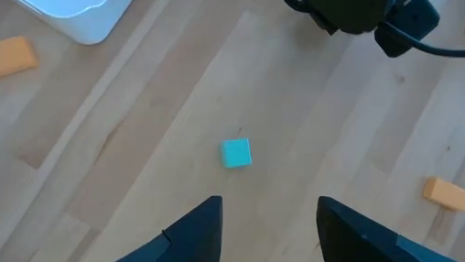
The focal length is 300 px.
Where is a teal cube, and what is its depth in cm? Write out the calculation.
Pixel: (236, 158)
Opposite edges: (233, 139), (238, 167)
Span in pixels = sqrt((238 - 233)**2 + (167 - 139)**2) = 28 px
Actual span ~ 3.3 cm
Depth = focal length * actual span / span in pixels = 300 * 3.3 / 28 = 35.4 cm
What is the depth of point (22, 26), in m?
0.327
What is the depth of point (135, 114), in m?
0.347
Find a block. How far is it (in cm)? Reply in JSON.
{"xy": [5, 57], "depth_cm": 31.3}
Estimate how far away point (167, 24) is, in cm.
35.8
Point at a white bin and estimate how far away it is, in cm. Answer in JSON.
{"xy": [84, 14], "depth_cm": 27.1}
